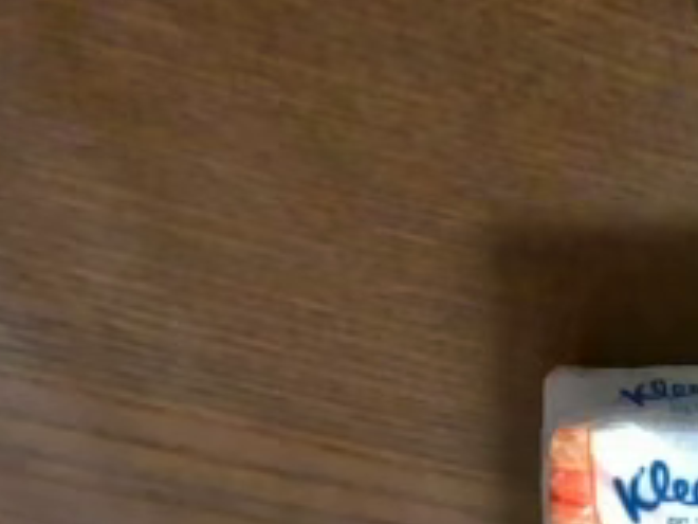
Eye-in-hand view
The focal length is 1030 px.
Need depth of the point at (x=398, y=376) from the camera.
=> 182 mm
Of the point at (x=579, y=474) and the point at (x=166, y=423), is the latter farther from the camera?
=> yes
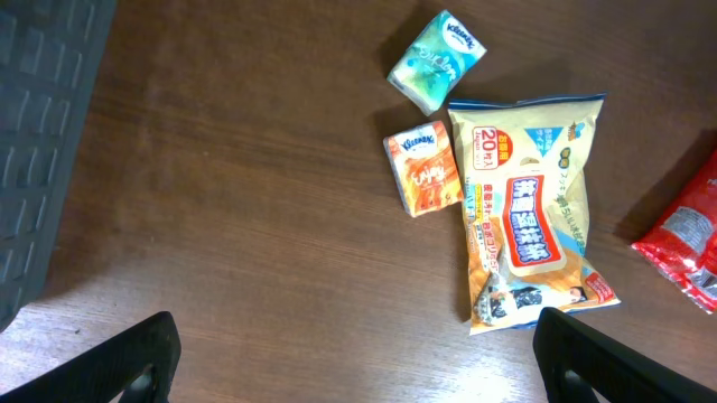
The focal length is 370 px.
Need depth of the point at (x=306, y=58) from the camera.
=> 326 mm
Of the point at (x=620, y=294) and the point at (x=546, y=148), is the latter farther from the camera?
=> no
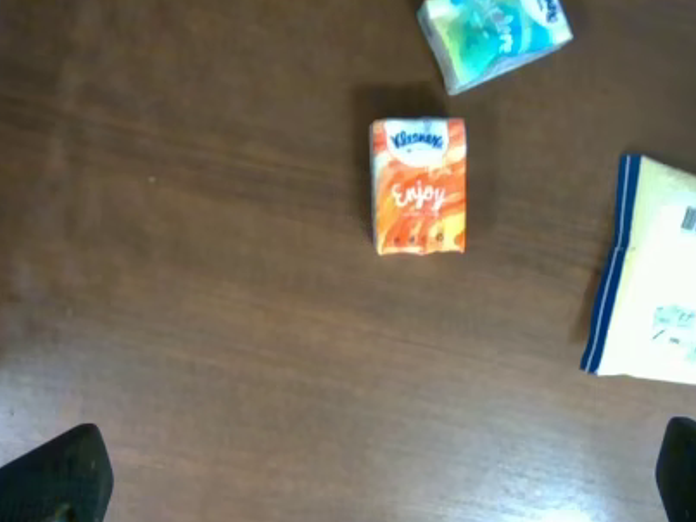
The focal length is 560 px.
Need depth of the point at (x=135, y=275) from the camera.
=> 336 mm
